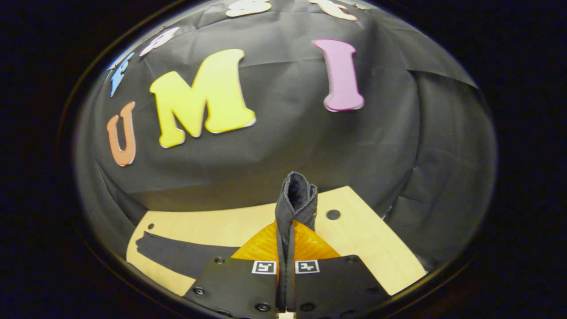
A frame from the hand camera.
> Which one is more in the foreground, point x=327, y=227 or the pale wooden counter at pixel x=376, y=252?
the pale wooden counter at pixel x=376, y=252
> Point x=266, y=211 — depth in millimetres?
525 millimeters
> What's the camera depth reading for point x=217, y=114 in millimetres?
373 millimeters
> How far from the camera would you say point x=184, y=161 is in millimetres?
417 millimeters
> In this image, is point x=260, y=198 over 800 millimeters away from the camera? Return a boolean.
false
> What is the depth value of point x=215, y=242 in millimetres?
384 millimeters
